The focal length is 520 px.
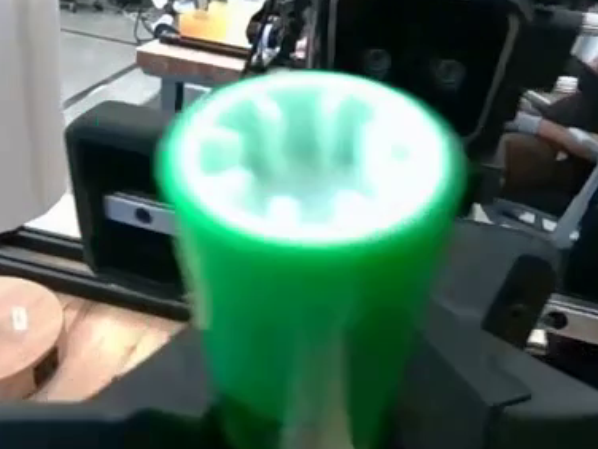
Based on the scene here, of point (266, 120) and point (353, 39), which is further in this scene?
point (353, 39)

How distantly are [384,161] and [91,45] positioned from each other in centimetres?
408.8

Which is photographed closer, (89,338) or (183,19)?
(89,338)

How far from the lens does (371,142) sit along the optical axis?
0.169ft

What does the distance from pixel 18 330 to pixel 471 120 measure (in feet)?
1.446

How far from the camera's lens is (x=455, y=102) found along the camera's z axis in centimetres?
13.6

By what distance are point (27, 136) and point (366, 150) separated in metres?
0.328

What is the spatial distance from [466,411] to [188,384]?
1.42 inches

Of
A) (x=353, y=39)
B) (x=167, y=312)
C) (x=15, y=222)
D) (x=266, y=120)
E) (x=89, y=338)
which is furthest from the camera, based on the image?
(x=167, y=312)

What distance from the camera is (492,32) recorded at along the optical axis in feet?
0.391

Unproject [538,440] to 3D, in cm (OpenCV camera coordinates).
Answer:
(2.5, 2.2, 5.4)

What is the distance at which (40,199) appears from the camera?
1.147 feet

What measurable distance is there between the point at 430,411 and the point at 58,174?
1.125ft

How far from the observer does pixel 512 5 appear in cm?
11.3

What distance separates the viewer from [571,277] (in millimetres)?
136

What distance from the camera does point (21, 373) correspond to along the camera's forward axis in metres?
0.410

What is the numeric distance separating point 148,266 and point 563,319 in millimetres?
126

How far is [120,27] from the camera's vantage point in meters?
4.069

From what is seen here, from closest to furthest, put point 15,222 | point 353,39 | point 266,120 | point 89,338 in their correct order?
point 266,120
point 353,39
point 15,222
point 89,338

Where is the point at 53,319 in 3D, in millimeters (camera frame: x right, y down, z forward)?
(-225, 87, 464)

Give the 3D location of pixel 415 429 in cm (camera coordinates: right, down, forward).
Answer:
(1.9, 3.3, 8.5)

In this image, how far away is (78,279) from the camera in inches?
20.92

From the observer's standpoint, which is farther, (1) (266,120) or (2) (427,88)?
(2) (427,88)
